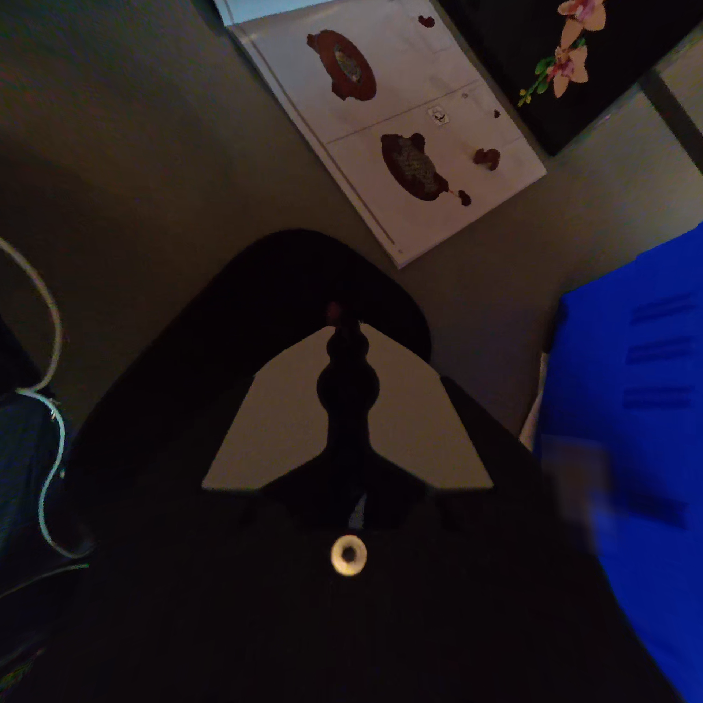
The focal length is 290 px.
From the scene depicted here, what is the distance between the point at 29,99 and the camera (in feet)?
0.511

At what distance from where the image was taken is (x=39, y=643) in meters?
0.176

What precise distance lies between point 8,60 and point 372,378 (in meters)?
0.257

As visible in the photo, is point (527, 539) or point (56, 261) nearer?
point (527, 539)

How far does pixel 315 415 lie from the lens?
0.266 feet

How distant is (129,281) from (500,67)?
1.070 feet

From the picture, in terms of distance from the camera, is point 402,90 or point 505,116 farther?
point 505,116

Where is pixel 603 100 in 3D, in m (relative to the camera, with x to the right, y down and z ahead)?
(0.179, -0.178, 0.210)

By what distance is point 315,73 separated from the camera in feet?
0.677

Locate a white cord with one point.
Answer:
(62, 434)

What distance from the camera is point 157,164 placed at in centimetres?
16.7

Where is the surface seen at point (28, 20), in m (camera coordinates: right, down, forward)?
(-0.179, -0.183, 0.163)

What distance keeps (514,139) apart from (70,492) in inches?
14.35

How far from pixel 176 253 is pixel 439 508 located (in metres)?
0.174

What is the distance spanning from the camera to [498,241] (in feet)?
0.728

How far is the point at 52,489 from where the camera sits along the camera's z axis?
8.04 inches

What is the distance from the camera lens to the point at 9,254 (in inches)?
5.54

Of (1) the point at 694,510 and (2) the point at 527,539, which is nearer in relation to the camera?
(2) the point at 527,539
